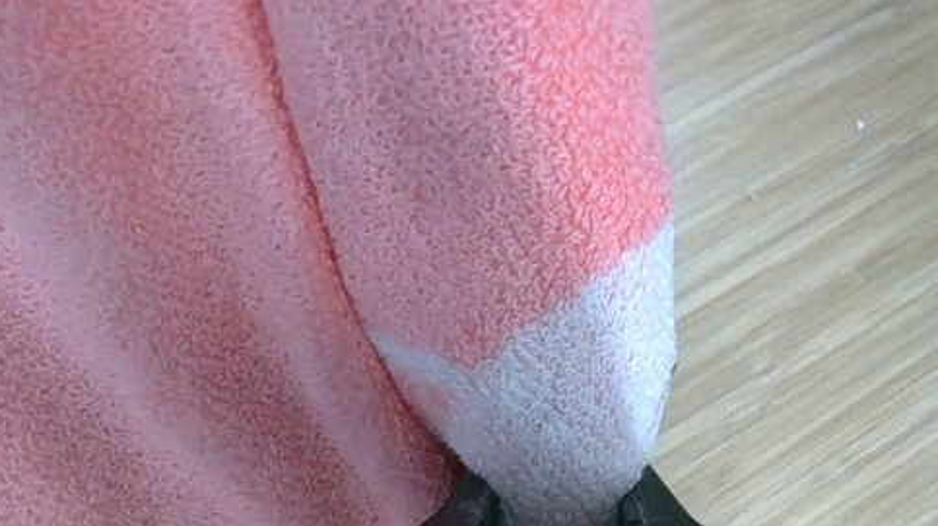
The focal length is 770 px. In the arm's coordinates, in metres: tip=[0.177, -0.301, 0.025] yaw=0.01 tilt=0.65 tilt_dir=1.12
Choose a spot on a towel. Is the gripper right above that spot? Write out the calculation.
Towel: pixel (389, 237)
Where the gripper would land: (539, 438)
Gap right in the image ≈ -0.033 m
Gap up in the image ≈ 0.048 m
Image right, in the arm's axes = (cos(yaw), sin(yaw)) = (cos(0.01), sin(0.01)) = (1.000, 0.010)
Image up, in the arm's axes = (-sin(yaw), cos(yaw)) = (-0.010, 1.000)
Move = gap right × image right + gap up × image up = -0.033 × (1.000, 0.010) + 0.048 × (-0.010, 1.000) = (-0.033, 0.048) m
Target = tip + move = (0.177, -0.301) + (-0.033, 0.048) = (0.144, -0.253) m
Distance to move = √((-0.033)² + 0.048²) = 0.058 m
Lined up (within 0.02 m)? 0.058 ≥ 0.02, so no
